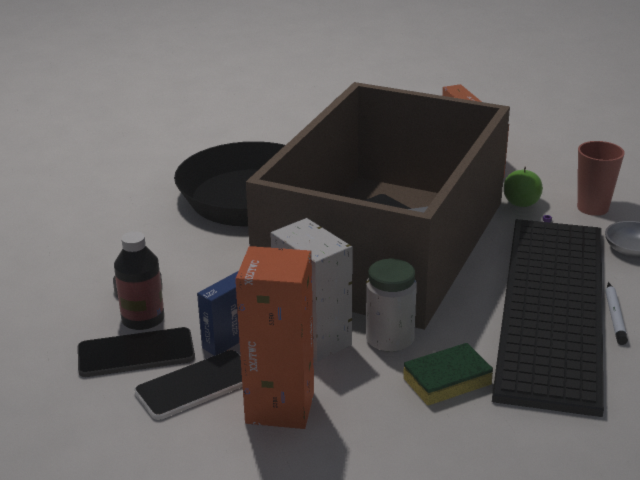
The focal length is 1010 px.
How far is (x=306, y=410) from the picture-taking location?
46.58 inches

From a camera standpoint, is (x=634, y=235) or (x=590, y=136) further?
(x=590, y=136)

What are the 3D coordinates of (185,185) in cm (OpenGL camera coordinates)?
(-22.1, 9.0, -166.2)

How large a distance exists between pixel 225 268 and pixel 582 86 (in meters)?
0.955

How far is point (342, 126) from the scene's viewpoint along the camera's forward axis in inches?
63.29

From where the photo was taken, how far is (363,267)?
134.2 cm

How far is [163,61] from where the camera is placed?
2212mm

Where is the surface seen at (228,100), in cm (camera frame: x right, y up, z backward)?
(-18.3, 27.9, -202.2)

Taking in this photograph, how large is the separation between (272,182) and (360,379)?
29.0 centimetres

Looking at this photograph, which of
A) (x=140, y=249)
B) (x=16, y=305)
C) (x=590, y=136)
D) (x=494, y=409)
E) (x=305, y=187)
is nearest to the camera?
(x=494, y=409)

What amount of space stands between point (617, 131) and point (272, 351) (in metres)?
1.013

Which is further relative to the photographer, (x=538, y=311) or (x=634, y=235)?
(x=634, y=235)

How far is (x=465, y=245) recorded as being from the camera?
4.826 feet

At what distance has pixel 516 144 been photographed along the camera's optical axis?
6.015 feet

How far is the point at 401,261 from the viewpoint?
1.292 meters

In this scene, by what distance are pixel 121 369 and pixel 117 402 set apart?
5.8 cm

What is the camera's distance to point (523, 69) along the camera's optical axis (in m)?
2.146
